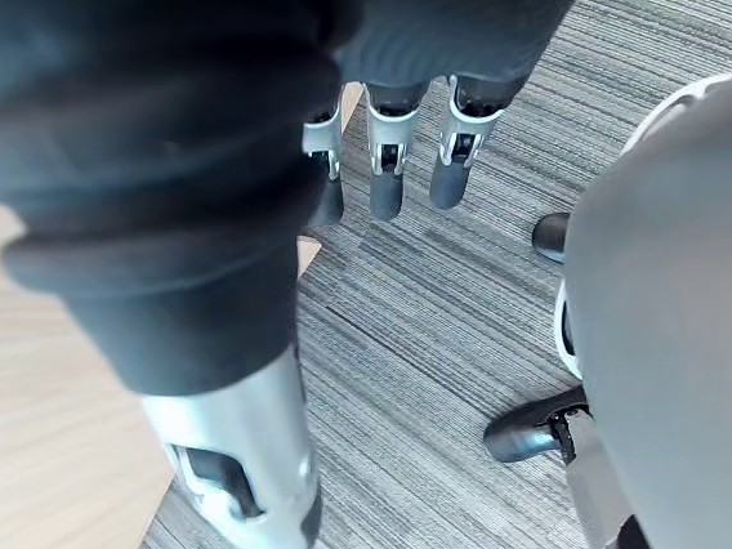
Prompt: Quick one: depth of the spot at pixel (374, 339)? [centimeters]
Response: Depth: 66.0 centimeters.

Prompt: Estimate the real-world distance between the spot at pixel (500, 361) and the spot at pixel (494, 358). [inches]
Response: Estimated: 0.4 inches.

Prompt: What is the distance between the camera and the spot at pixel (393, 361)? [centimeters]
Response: Roughly 65.0 centimeters.

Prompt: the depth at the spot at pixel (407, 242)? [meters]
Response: 0.643 meters or so.

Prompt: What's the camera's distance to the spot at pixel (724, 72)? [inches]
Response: It's about 20.3 inches away.

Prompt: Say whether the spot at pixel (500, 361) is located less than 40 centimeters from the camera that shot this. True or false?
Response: False.

